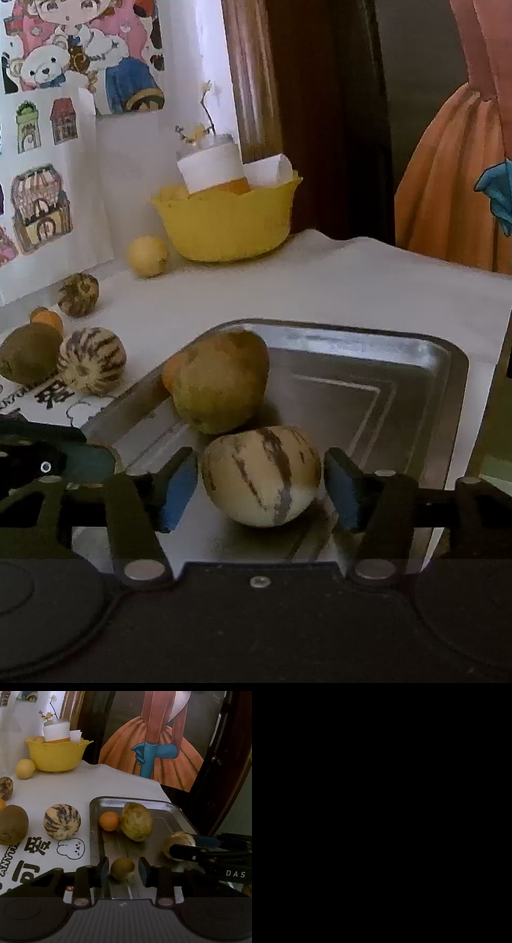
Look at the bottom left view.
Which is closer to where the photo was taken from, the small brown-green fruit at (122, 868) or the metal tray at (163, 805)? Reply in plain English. When the small brown-green fruit at (122, 868) and the metal tray at (163, 805) are compared by distance to the camera, the closer is the small brown-green fruit.
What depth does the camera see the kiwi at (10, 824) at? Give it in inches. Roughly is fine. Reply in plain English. The kiwi at (10, 824) appears at a camera distance of 5in.
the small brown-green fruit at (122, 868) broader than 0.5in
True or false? True.
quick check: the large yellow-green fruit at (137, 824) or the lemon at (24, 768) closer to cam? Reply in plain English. Between the large yellow-green fruit at (137, 824) and the lemon at (24, 768), the lens is nearest to the large yellow-green fruit.
